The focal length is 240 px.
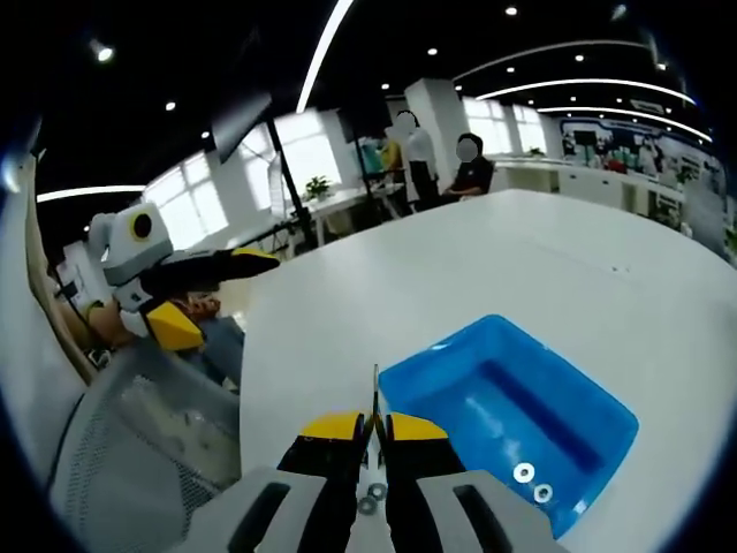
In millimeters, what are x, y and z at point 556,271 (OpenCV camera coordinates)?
(300, -39, 311)

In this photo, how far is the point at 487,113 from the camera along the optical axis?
383.2 cm

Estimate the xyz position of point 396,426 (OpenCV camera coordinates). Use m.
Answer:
(0.010, 0.053, 0.088)

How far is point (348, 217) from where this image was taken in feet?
9.034

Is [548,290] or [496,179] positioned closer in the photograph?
[548,290]

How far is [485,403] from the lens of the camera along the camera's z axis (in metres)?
0.177

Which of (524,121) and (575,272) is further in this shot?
(524,121)

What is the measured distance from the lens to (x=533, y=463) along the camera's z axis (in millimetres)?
114

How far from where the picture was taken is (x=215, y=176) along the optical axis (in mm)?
3212

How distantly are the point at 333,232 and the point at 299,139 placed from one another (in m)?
2.121

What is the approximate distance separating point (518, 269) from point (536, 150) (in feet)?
17.622

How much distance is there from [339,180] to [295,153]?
0.945m

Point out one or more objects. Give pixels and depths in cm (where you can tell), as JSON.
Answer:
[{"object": "shallow blue plastic container", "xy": [506, 399], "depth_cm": 17.3}, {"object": "slim metal tweezers", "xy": [375, 391]}]

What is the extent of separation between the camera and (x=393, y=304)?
35.7 cm

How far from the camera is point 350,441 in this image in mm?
74

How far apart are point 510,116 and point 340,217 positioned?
5172 mm

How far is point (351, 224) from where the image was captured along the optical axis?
109.34 inches

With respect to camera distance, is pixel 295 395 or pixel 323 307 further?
pixel 323 307
